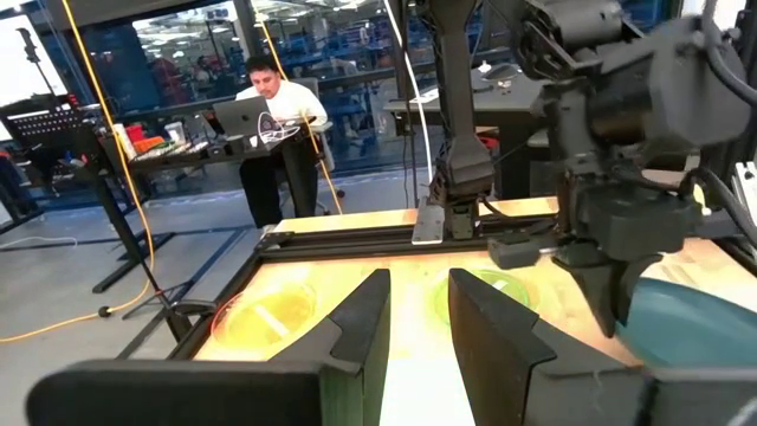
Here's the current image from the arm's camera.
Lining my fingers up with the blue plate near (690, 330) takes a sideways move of 27.6 centimeters to the right.
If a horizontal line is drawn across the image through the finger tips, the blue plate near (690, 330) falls below it.
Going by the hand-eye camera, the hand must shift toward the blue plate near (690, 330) down.
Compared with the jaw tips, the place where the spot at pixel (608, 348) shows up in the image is lower.
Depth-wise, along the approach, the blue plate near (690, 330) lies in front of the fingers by 20.0 centimeters.
